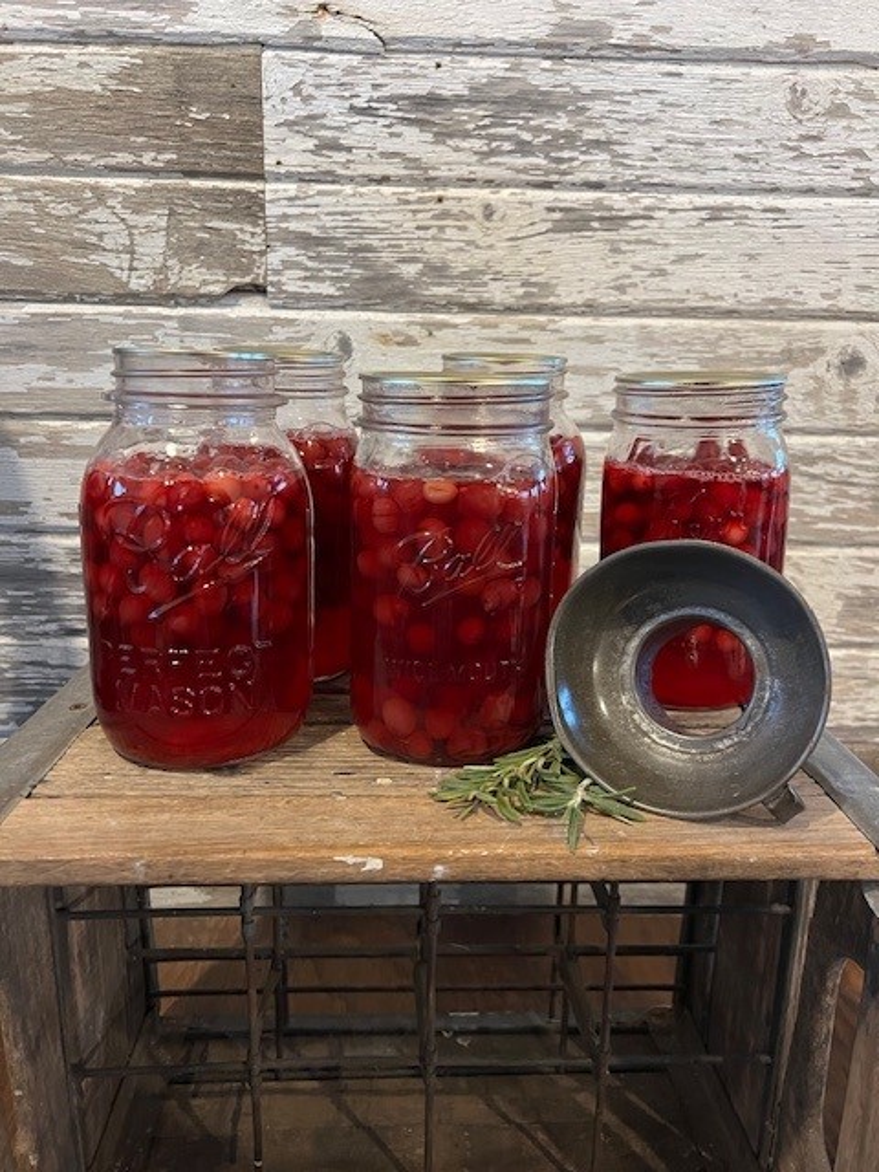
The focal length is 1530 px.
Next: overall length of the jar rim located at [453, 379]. Approx. 3.1 inches.
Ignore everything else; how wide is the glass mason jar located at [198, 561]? Approx. 3.8 inches.
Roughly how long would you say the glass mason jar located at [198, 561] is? Approx. 7.0 inches.
